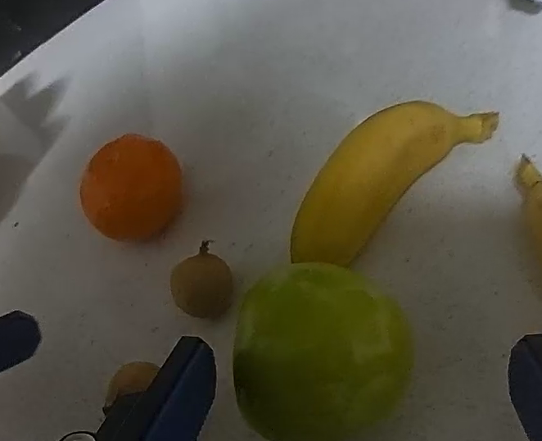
Estimate the camera's range to pixel x=253, y=356. Use inches.
I'd say 4.8 inches.
Estimate the camera's range to the orange at x=131, y=185. Use inches.
I'd say 7.9 inches.
Estimate the camera's range to the green apple at x=323, y=353. Use inches.
I'd say 4.5 inches.
Estimate the camera's range to pixel x=356, y=345. Use inches.
I'd say 4.5 inches.
Estimate the camera's range to pixel x=237, y=107. Use inches.
I'd say 10.2 inches.
